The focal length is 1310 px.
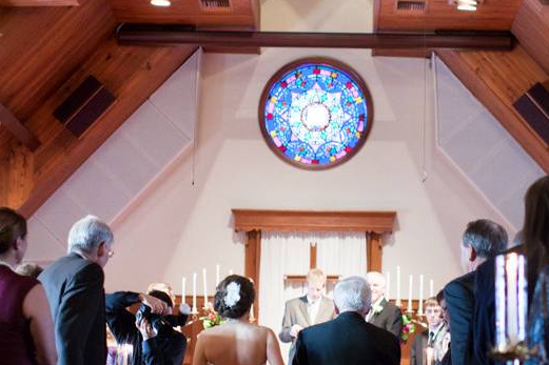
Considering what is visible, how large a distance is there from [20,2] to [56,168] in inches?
149

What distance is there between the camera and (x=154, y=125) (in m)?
15.2

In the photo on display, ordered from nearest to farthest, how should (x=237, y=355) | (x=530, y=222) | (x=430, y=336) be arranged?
(x=530, y=222), (x=237, y=355), (x=430, y=336)

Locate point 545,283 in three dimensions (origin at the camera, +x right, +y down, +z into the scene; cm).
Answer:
(70, 26, 335)

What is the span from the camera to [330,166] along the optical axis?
15.5 meters

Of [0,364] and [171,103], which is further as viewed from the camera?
[171,103]

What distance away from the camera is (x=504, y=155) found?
49.1 ft

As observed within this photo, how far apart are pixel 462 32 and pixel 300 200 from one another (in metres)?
2.79

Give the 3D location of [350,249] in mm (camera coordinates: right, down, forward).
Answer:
(882, 784, 15199)

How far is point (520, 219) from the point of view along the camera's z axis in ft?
48.2

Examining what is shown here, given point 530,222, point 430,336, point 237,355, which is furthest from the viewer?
point 430,336

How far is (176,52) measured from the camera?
48.3ft

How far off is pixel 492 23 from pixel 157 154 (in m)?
4.10

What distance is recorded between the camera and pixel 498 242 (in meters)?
5.31

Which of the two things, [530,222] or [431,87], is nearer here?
[530,222]

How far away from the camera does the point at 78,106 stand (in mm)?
14169

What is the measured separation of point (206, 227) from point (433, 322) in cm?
633

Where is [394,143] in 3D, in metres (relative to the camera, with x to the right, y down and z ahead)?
(1.42, -0.46, 15.47)

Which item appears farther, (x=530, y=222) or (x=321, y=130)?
(x=321, y=130)

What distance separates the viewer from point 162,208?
50.6 ft

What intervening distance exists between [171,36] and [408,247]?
3.68m

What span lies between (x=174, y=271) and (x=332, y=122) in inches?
102

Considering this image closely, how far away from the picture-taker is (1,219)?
15.5ft
